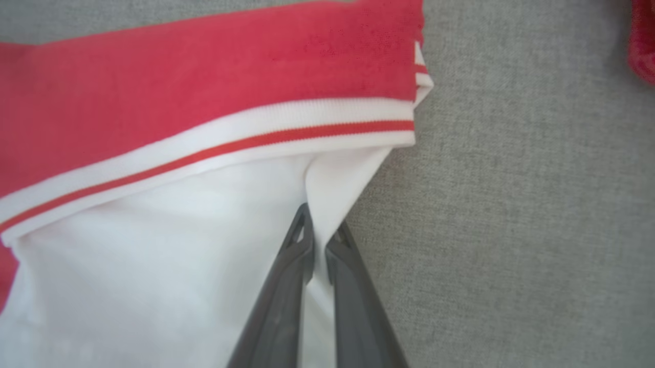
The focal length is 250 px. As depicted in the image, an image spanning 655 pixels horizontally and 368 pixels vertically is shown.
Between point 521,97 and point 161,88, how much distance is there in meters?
0.137

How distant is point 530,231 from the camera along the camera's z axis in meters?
0.093

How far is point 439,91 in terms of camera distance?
94 mm

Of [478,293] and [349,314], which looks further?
[478,293]

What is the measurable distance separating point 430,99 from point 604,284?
3.91 inches

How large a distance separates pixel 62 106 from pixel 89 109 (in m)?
0.015

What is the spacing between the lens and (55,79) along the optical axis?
0.104 metres

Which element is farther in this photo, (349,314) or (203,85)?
(203,85)

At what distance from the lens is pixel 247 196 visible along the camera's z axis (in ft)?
0.326

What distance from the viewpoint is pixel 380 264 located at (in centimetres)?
9.9

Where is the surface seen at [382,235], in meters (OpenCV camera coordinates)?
(0.022, 0.021, 0.098)

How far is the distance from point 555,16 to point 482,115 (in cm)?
4.9

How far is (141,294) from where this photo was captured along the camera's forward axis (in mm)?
111

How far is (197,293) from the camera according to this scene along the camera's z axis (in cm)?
10.7

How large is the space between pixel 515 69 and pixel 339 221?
0.087 metres

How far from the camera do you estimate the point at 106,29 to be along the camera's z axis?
0.106 meters

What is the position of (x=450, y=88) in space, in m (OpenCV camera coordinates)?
(0.046, -0.035, 0.094)

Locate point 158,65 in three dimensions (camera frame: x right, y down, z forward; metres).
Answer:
(-0.066, -0.046, 0.098)

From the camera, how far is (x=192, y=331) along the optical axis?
0.106 meters

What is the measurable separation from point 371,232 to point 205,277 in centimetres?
7.2
